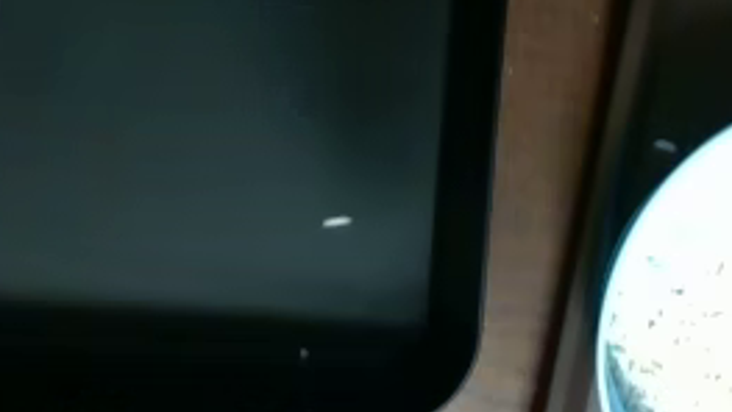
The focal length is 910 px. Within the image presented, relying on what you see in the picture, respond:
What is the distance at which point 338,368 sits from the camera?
0.25 metres

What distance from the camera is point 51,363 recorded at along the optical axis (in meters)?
0.25

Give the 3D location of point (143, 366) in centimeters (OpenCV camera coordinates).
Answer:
(-5.8, 4.3, 25.0)

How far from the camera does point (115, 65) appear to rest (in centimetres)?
24.4

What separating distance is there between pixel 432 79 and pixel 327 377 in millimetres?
85

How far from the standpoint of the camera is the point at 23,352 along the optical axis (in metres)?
0.25

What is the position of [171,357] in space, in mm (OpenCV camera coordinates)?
(-51, 41, 250)

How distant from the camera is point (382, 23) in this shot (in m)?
0.24

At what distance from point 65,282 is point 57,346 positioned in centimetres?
1.7

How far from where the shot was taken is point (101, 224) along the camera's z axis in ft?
0.81

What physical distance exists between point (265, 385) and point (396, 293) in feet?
0.14

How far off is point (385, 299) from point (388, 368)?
0.063 feet

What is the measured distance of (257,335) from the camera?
24.9cm

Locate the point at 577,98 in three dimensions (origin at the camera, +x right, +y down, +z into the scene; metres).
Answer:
(0.059, -0.029, 0.246)

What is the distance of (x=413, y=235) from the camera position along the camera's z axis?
0.25 metres

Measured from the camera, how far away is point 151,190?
0.25 m

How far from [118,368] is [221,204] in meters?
0.05

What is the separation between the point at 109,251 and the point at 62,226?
0.01m
